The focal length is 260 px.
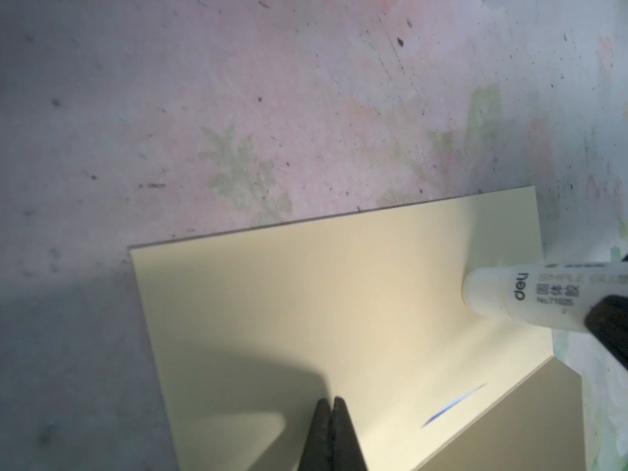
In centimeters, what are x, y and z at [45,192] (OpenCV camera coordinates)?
(-6.6, -1.0, 7.0)

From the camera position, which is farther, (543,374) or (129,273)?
(543,374)

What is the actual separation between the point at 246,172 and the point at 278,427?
8.1 cm

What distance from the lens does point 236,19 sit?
0.095 m

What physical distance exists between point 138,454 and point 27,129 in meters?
0.083

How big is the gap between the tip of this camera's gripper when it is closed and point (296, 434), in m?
0.013

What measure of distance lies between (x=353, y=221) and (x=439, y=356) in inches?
2.98

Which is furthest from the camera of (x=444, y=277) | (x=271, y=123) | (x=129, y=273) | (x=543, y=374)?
(x=543, y=374)

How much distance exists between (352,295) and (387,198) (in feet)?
0.142

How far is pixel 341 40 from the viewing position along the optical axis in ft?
0.372

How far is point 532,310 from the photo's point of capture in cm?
10.0

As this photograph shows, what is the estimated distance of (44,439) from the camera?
0.210 ft

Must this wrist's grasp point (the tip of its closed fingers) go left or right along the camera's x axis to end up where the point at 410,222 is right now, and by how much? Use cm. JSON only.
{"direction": "right", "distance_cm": 4.0}

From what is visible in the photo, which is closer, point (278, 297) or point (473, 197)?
point (278, 297)

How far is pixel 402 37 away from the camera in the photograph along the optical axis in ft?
0.422

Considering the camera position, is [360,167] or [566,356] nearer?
[360,167]

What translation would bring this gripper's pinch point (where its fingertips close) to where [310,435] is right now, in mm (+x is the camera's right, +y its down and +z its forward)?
(-5, -5, -18)

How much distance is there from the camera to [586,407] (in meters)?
0.188

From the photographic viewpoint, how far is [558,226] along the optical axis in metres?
0.184

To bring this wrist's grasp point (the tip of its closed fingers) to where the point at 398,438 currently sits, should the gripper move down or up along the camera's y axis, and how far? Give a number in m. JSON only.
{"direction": "down", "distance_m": 0.024}

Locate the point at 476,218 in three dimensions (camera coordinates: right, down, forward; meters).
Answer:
(0.089, -0.008, 0.141)

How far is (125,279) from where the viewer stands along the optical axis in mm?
75

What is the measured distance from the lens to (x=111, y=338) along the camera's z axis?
72 millimetres

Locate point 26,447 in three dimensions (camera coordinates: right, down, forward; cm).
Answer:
(-6.9, 4.7, 6.3)

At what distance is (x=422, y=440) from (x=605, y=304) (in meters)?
0.088

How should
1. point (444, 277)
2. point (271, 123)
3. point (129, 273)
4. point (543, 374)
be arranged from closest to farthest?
point (129, 273), point (271, 123), point (444, 277), point (543, 374)

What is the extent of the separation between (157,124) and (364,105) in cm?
7.8
